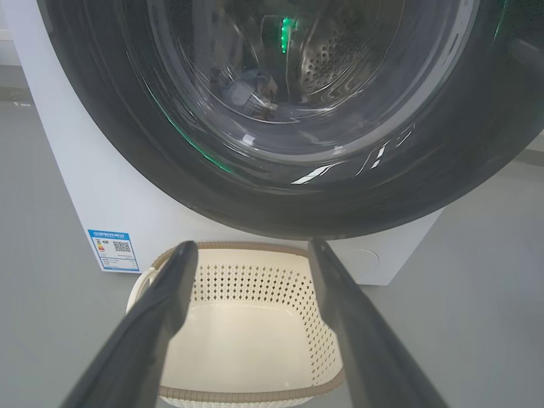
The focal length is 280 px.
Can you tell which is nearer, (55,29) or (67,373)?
(55,29)

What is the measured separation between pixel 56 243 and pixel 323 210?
1.860 ft

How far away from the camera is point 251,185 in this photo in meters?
0.363

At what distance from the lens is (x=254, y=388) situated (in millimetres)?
423

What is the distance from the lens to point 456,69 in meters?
0.280

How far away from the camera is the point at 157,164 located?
0.333 metres

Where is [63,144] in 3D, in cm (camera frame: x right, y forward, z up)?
(-26.6, 33.8, 7.6)

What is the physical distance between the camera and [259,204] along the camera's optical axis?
37.6 cm

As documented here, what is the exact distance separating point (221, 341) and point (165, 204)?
0.836ft

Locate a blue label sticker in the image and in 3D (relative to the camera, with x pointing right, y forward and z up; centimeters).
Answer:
(113,249), at (-27.9, 47.8, -8.1)

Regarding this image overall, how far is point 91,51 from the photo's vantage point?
0.248m

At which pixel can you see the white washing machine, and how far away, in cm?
(113,204), 40.9 cm

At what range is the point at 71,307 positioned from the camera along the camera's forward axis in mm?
473

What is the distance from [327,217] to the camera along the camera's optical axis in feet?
1.243

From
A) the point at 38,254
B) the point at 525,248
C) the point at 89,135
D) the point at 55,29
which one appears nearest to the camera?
the point at 55,29

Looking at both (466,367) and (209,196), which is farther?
(466,367)

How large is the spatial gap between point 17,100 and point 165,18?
1.031m

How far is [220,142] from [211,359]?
349mm

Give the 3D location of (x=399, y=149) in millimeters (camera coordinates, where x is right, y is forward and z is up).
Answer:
(151, 332, 65)
